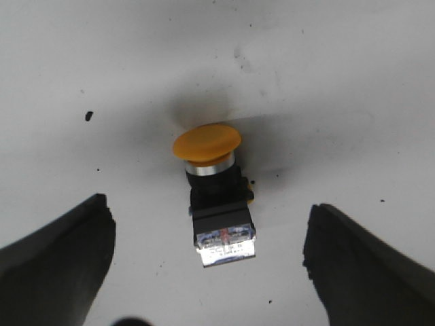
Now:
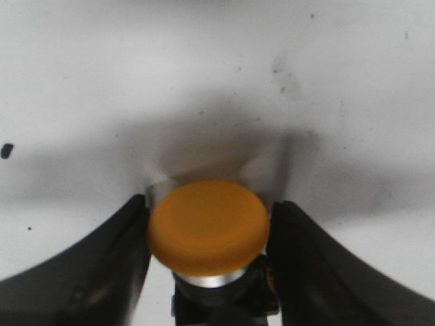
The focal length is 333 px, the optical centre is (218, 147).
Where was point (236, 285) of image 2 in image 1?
[227, 176]
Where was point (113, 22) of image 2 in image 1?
[148, 37]
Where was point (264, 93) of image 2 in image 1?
[232, 70]
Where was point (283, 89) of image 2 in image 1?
[241, 67]
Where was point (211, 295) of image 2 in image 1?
[211, 182]
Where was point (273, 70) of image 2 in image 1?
[235, 56]
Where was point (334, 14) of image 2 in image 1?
[261, 24]
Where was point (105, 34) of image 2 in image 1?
[144, 44]
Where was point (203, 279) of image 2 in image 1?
[204, 168]
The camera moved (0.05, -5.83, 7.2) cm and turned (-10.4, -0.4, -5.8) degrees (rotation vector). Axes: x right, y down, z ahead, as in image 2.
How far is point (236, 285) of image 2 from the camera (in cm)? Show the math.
Match in image 1: (227, 176)
Lens distortion: small
Corrected for the turn = (227, 176) rotated by (10.4, 0.4, 5.8) degrees = (229, 116)
Shift in y = 116 − 285 = -169 px
Pixels from centre = 116 − 147 = -31 px
Depth = (focal length × move down − pixels from centre × move ahead) / shift = (333 × (-5.83) − (-31) × 7.2) / (-169) = (-1941.39 − (-223.2)) / (-169) = -1718.19 / (-169) = 10.2 cm
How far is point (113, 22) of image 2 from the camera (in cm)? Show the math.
Match in image 1: (148, 37)
Lens distortion: small
Corrected for the turn = (148, 37) rotated by (10.4, 0.4, 5.8) degrees = (160, -42)
Shift in y = -42 − 22 = -64 px
Pixels from centre = -42 − 147 = -189 px
Depth = (focal length × move down − pixels from centre × move ahead) / shift = (333 × (-5.83) − (-189) × 7.2) / (-64) = (-1941.39 − (-1360.8)) / (-64) = -580.59 / (-64) = 9.1 cm
